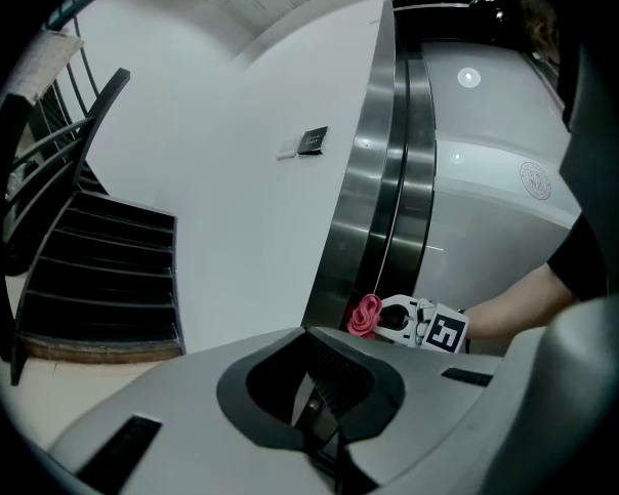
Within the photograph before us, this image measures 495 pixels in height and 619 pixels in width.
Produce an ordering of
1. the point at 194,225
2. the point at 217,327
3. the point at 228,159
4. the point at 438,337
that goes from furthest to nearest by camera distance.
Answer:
the point at 194,225 → the point at 228,159 → the point at 217,327 → the point at 438,337

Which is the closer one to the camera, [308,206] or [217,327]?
[308,206]

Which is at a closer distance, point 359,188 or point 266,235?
point 359,188

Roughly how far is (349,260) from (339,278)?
0.034 meters

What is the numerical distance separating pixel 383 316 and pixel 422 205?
0.304 m

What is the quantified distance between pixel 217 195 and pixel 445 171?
3.168 feet

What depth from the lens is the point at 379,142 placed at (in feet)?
0.795

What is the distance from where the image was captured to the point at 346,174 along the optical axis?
273 mm

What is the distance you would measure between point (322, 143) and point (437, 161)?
13.57 inches

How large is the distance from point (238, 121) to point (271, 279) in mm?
1069

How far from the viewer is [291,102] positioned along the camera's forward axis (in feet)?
1.677

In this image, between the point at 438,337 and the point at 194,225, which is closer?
the point at 438,337

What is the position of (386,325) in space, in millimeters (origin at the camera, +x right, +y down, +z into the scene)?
(157, 159, 278)

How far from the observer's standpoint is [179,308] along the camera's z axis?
93.4cm

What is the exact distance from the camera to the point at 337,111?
364 mm

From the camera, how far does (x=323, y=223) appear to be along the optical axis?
0.336 meters

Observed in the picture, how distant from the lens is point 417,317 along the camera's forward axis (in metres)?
0.229

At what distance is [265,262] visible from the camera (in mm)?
424

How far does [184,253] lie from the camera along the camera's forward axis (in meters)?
0.960

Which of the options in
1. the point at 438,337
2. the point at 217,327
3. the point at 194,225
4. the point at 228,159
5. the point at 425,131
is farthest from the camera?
the point at 194,225

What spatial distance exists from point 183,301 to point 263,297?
2.993 feet

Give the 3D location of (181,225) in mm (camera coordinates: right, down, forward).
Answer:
(-1121, -185, 1130)

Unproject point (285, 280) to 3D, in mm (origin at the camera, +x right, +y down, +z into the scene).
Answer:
(-59, 80, 372)
